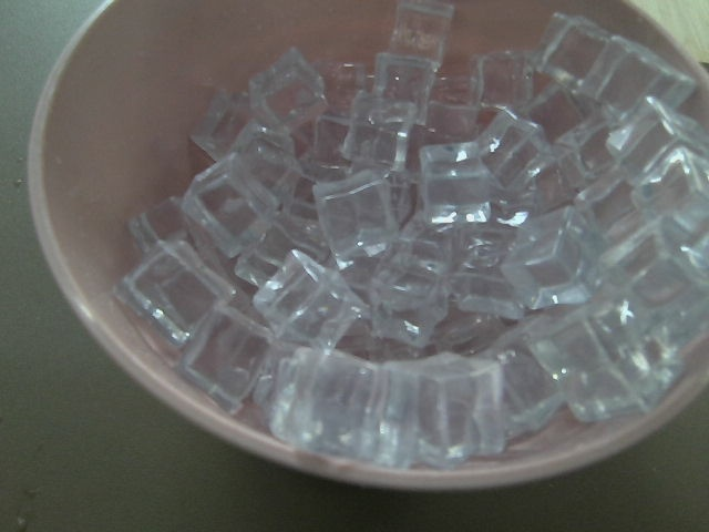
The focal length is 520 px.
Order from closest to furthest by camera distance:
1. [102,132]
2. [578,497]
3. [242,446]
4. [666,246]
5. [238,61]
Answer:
[242,446] → [666,246] → [102,132] → [578,497] → [238,61]

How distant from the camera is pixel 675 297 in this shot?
0.431ft

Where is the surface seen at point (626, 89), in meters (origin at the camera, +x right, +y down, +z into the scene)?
(0.095, -0.063, 0.180)

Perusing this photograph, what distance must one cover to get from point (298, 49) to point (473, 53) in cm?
7.6

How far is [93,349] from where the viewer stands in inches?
8.07

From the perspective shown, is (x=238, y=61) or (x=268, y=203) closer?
(x=268, y=203)

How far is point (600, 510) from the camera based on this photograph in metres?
0.190

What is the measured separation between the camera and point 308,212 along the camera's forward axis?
8.03 inches

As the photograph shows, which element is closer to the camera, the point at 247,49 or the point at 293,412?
the point at 293,412

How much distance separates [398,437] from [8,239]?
0.202 meters

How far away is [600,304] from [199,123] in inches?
6.46

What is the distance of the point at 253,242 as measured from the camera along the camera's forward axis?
19.1 cm

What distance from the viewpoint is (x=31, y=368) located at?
19.9cm

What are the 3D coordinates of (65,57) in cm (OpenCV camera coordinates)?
(-8.6, -6.3, 15.2)

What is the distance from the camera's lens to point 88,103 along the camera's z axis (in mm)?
161

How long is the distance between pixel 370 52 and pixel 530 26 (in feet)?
0.222

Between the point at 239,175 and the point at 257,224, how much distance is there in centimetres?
1.9

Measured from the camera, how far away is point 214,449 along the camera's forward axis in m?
0.190

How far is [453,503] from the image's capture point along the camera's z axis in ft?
0.613

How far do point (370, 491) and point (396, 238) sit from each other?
0.093m

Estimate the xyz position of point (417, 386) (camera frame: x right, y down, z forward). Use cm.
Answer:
(1.4, 2.7, 12.0)

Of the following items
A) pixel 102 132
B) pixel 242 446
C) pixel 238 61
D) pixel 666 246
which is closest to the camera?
pixel 242 446

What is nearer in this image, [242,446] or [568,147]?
[242,446]
